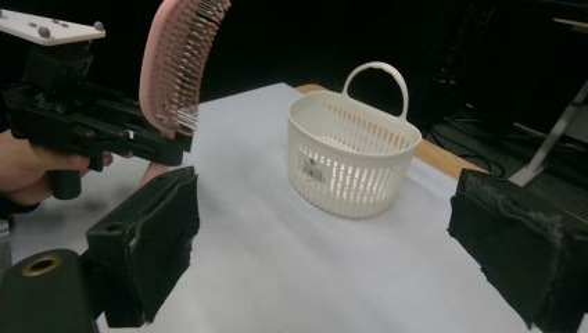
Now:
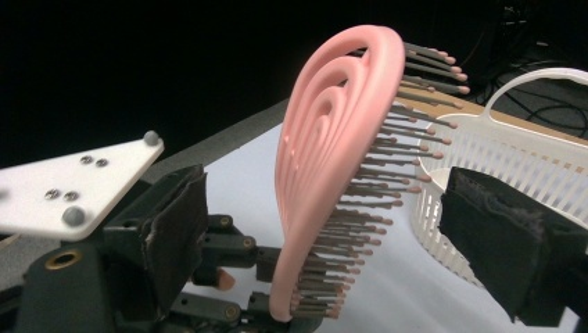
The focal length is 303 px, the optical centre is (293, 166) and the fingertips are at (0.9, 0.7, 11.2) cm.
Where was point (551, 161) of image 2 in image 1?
[377, 129]
